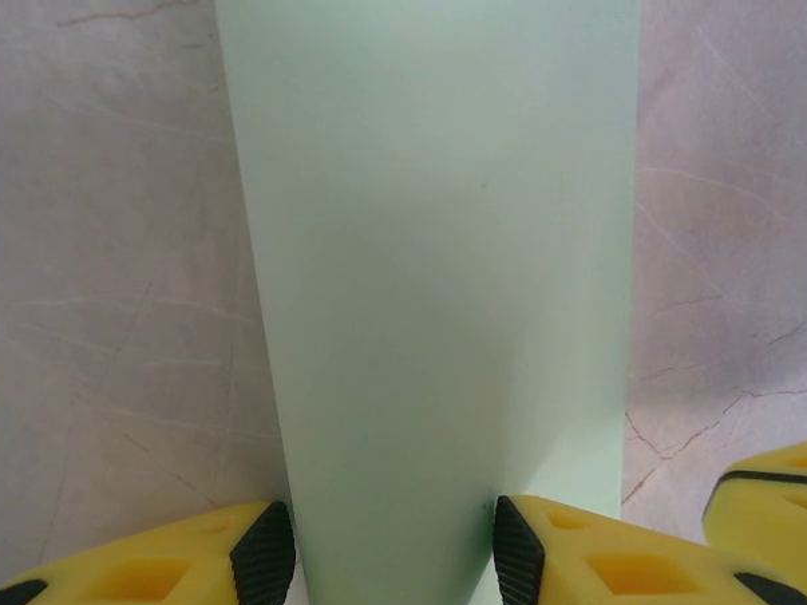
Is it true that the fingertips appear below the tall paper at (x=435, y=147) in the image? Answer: Yes.
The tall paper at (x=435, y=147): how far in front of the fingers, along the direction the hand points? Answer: Roughly 1.9 centimeters.
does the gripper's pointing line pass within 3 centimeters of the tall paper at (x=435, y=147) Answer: No.
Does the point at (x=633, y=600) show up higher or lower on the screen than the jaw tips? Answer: Lower.
